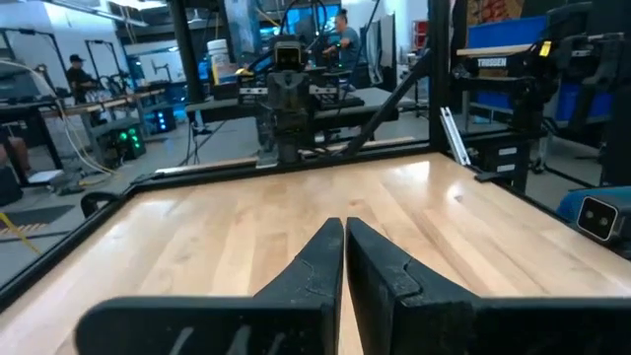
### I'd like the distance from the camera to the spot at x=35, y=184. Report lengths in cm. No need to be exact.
Close to 368 cm.

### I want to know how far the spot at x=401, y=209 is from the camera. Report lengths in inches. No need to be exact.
I'd estimate 21 in.

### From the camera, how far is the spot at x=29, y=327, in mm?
Roughly 358 mm from the viewpoint.

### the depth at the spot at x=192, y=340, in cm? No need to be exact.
About 4 cm.

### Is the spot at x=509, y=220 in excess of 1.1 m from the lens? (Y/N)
N

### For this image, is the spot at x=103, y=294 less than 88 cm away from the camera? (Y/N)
Y

